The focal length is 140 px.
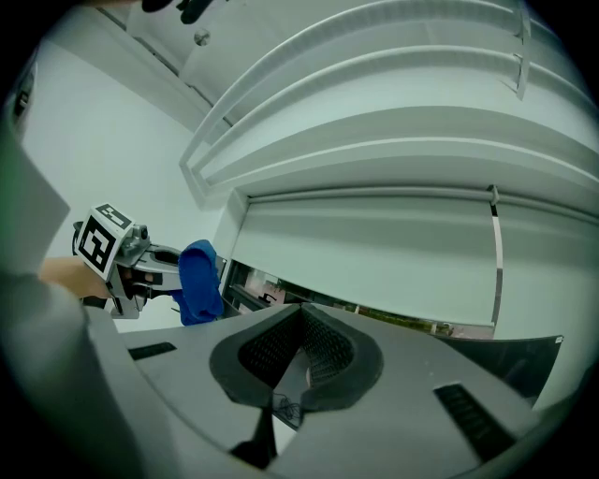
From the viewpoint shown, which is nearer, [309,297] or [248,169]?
[309,297]

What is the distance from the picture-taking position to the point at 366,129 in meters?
0.597

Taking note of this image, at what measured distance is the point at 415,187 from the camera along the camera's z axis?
57.1cm

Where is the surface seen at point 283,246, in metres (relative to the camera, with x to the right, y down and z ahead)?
(-0.118, 0.073, 0.954)

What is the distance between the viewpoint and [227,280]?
1250 millimetres

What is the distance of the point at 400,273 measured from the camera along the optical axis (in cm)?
53.8

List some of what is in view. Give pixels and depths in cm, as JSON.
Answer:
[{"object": "cloth", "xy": [197, 282], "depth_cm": 15.0}]

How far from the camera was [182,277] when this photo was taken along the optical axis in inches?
5.43

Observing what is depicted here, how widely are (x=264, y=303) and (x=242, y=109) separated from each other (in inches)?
104.59

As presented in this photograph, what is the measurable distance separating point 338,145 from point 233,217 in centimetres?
107.9

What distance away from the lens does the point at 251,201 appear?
4.452 feet

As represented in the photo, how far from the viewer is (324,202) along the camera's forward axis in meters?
0.891

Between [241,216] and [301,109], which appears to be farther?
[241,216]

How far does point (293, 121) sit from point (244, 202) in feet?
2.964

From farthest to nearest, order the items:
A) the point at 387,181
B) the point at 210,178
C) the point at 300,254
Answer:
the point at 210,178 > the point at 300,254 > the point at 387,181

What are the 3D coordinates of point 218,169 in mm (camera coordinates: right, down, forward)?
(-940, -760, 1406)

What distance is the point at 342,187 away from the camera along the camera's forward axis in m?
0.822

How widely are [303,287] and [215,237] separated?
90.0cm
